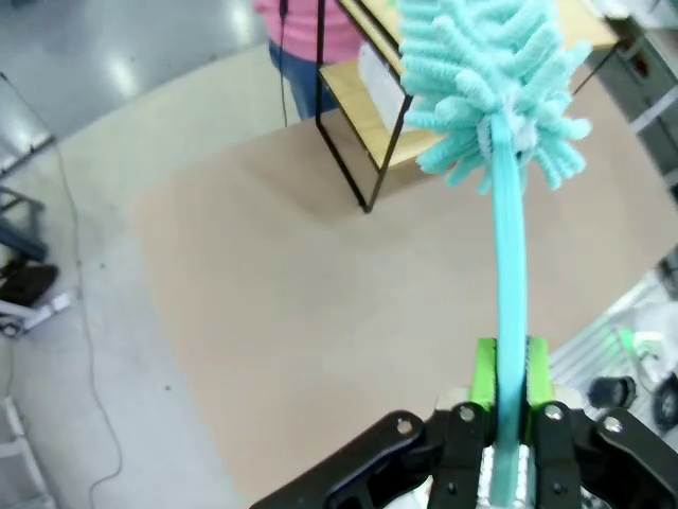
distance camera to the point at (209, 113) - 176.2 cm
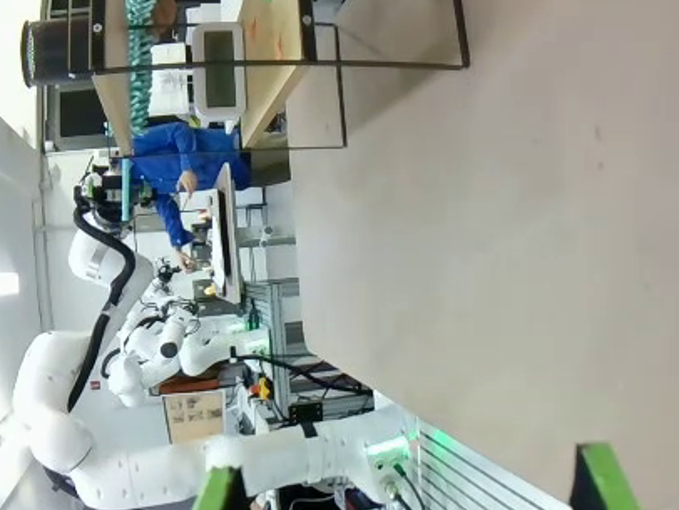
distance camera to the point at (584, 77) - 39.6 cm
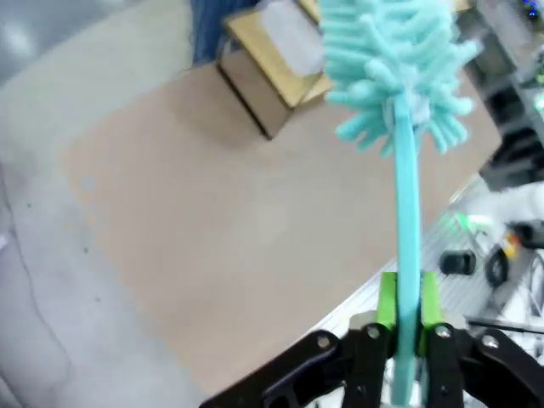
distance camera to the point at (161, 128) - 58.2 cm
